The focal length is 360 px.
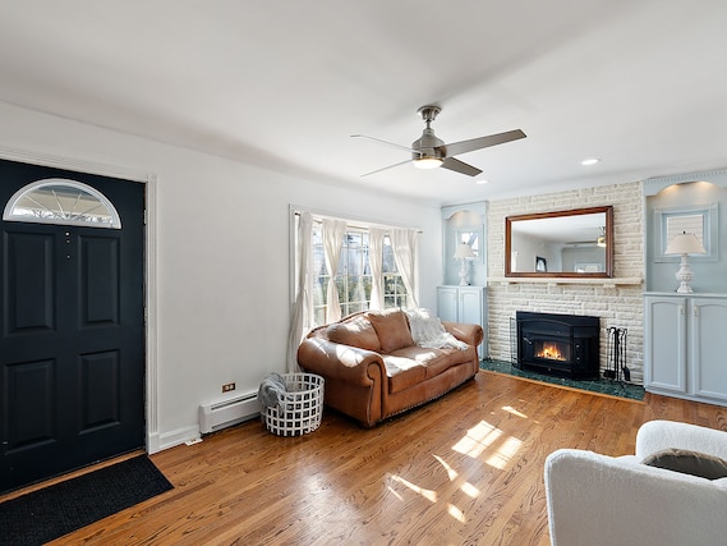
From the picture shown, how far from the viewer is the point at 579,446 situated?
110 inches

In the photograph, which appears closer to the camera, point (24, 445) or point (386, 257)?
point (24, 445)

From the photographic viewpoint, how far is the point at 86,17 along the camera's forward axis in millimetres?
1507

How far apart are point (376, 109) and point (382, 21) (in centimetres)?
80

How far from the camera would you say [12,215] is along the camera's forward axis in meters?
2.23

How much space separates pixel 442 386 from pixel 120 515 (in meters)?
2.87

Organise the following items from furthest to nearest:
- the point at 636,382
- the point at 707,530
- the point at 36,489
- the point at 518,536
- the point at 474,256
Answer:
1. the point at 474,256
2. the point at 636,382
3. the point at 36,489
4. the point at 518,536
5. the point at 707,530

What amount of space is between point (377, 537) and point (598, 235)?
4.29m

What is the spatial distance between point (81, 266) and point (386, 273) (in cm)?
343

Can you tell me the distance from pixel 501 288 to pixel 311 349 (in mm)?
3154

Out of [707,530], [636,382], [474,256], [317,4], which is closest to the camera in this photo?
[707,530]

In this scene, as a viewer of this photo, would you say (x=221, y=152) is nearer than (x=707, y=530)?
No

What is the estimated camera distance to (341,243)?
14.0 ft

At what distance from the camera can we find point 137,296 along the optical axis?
2.74m

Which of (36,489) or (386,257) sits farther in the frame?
(386,257)

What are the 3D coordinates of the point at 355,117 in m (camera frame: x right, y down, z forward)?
(-0.05, -1.08, 2.47)

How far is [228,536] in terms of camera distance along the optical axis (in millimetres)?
1876

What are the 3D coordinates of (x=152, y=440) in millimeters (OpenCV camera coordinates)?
(-1615, 1284, 2722)

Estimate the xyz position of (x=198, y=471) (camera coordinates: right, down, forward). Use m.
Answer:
(-1.15, 1.39, 2.49)

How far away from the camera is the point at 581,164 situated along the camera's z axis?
368cm

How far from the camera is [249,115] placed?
8.07 feet

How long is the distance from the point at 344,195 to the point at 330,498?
3.15m

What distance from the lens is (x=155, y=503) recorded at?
214cm
